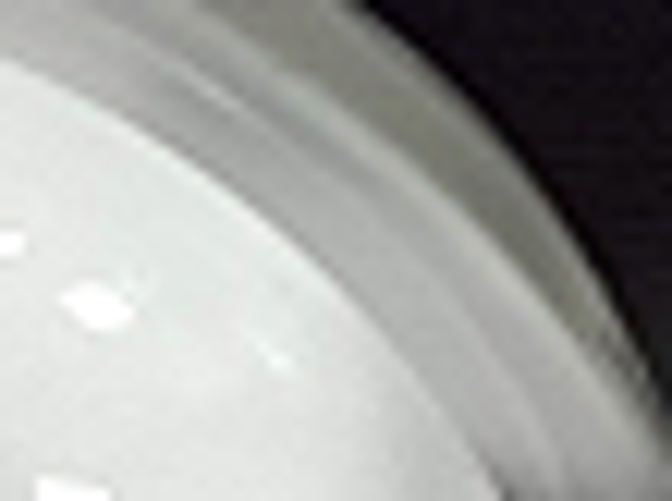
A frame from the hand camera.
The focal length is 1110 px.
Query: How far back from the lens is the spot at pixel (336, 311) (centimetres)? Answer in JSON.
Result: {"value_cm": 17.3}
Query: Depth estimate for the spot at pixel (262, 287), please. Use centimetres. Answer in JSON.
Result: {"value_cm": 17.2}
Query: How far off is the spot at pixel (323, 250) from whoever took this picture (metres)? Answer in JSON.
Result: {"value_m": 0.141}
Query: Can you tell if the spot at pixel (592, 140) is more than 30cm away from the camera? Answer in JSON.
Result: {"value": true}
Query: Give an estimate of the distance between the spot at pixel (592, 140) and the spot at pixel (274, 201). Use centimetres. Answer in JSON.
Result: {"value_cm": 31.4}
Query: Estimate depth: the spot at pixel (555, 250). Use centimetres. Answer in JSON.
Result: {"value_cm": 14.8}
